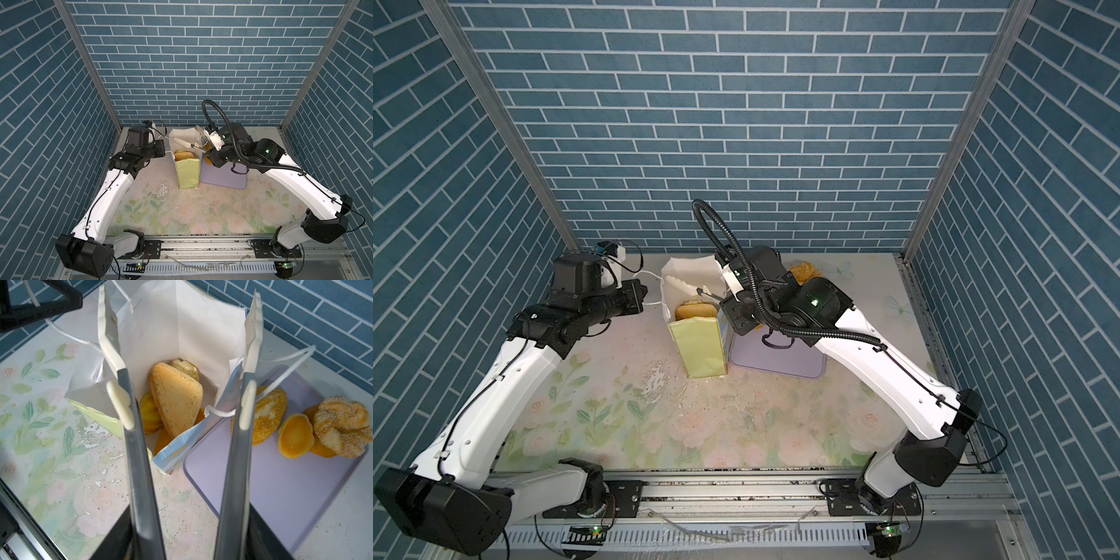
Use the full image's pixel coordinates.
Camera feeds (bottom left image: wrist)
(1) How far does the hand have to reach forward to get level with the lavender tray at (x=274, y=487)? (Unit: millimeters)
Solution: 222
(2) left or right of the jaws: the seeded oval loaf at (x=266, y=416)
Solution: right
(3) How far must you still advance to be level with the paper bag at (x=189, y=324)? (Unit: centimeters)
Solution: 24.6
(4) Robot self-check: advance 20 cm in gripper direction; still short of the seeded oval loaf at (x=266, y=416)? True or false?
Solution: true
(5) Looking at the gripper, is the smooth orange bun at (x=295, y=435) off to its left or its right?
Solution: right
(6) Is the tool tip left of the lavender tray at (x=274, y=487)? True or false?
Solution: true
